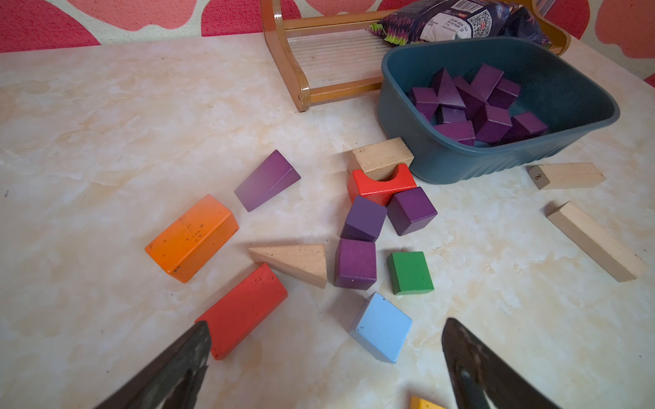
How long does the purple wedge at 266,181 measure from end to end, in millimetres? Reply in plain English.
The longest side of the purple wedge at 266,181 is approximately 59 mm.

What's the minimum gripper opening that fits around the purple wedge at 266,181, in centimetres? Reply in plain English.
The width of the purple wedge at 266,181 is 3.1 cm.

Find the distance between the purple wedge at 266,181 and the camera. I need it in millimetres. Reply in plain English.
In this image, the depth of the purple wedge at 266,181 is roughly 222 mm.

